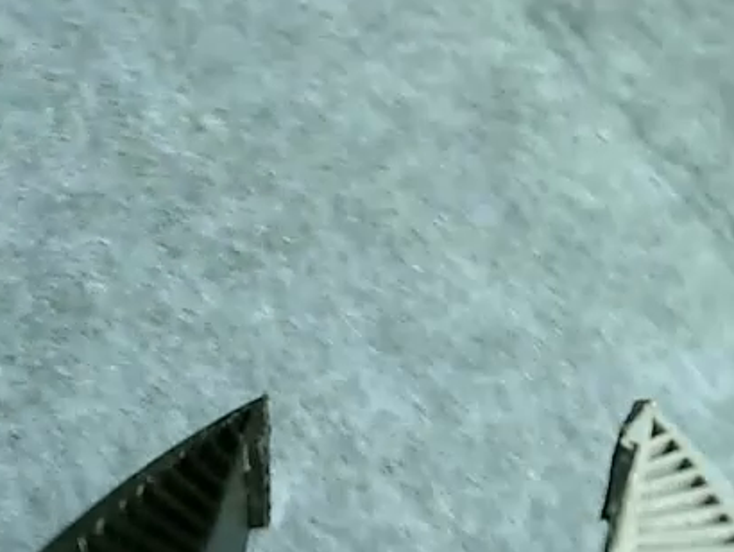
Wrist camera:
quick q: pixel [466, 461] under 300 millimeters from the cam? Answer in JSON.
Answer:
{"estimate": true}
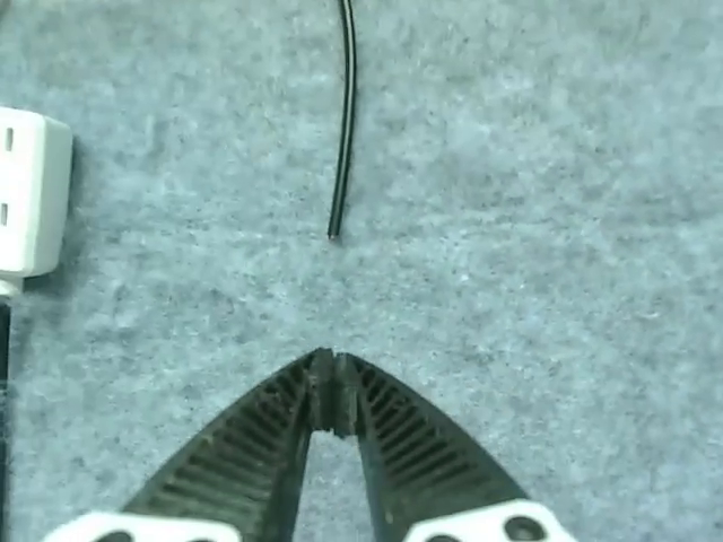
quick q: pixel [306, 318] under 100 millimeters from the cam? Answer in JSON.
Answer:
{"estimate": false}
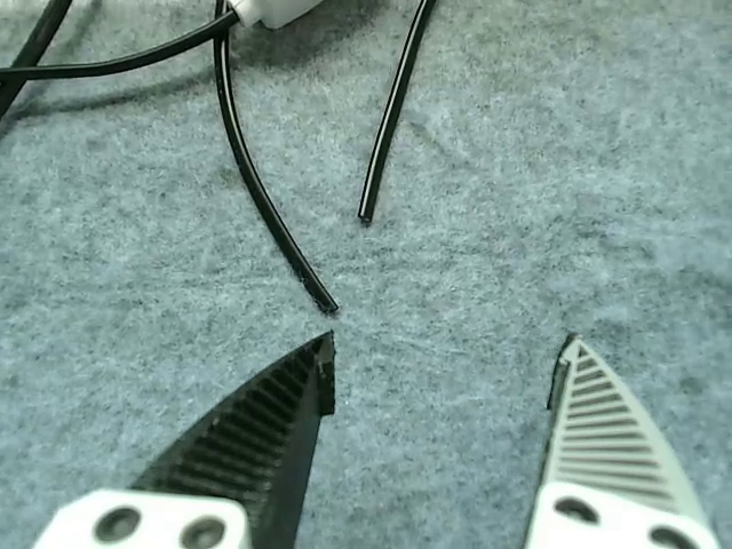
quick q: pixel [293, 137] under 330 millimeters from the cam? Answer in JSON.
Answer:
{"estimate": true}
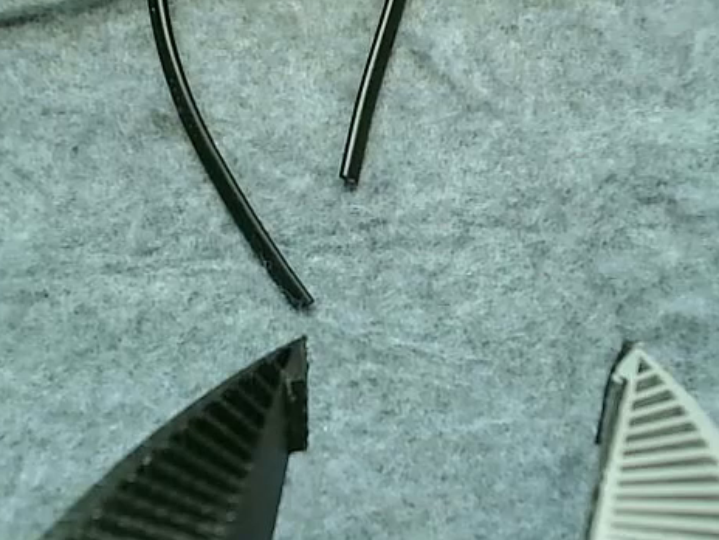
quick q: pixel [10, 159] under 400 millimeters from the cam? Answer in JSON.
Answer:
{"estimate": true}
